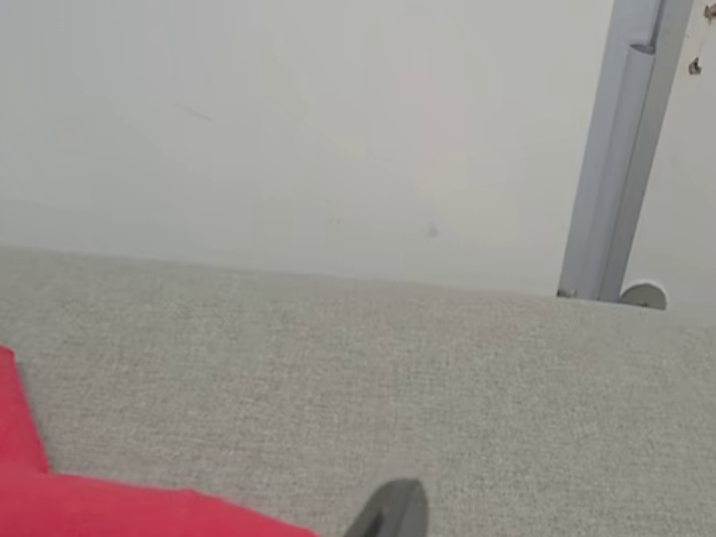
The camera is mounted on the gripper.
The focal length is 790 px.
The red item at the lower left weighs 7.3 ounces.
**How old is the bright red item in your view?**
I can't tell its age from the picture.

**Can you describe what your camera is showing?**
A speckled grey fabric-like surface sits in front of a pale wall with a grey vertical strip on the right, with something bright red at the lower left and a dark grey tip at the bottom edge.

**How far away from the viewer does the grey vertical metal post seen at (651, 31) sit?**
roughly 52.4 cm

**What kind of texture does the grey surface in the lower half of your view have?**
Fine, speckled, woven-looking texture

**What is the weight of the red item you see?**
7.3 ounces

